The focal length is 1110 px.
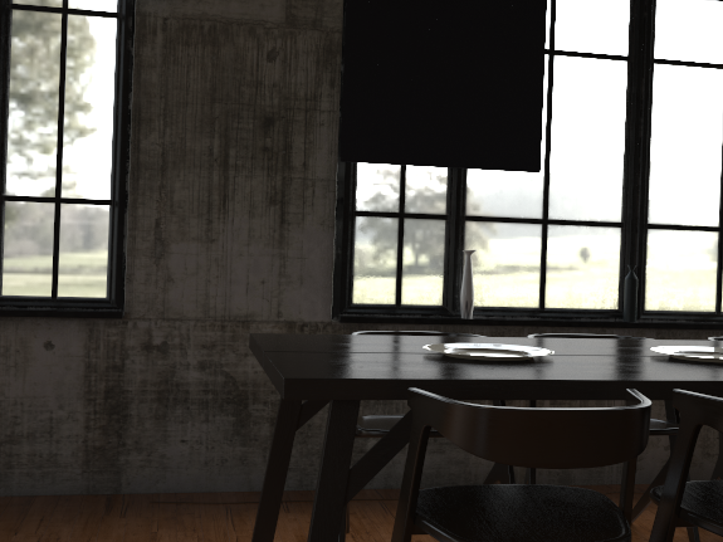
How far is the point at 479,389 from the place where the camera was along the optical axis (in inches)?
145

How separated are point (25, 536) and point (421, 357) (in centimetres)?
229

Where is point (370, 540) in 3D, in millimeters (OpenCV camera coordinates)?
(46, 1295, 5417)

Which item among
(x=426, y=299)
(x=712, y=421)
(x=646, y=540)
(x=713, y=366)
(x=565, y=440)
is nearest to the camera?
(x=565, y=440)

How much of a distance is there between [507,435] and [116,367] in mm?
3570

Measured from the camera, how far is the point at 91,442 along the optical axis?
6249 mm

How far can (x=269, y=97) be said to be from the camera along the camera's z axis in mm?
6338

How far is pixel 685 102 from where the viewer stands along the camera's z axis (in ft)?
22.5

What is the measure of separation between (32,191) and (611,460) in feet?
13.4

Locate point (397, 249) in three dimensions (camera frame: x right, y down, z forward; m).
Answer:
(0.22, -0.13, 6.59)

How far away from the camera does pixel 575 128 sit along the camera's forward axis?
6748mm

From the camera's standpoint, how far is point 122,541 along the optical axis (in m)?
5.34

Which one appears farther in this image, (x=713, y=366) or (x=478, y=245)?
(x=478, y=245)

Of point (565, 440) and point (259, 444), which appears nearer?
point (565, 440)

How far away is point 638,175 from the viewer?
22.3 ft

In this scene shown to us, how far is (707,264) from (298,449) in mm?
2802

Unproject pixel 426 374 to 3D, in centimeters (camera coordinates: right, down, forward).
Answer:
(22, 35, 378)

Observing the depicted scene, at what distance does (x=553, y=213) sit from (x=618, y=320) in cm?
78

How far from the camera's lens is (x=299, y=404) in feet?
16.7

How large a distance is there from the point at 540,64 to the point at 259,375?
8.09ft

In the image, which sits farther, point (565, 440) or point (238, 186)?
point (238, 186)

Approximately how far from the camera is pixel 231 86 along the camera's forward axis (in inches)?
248

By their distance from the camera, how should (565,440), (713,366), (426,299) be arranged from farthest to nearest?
(426,299) → (713,366) → (565,440)
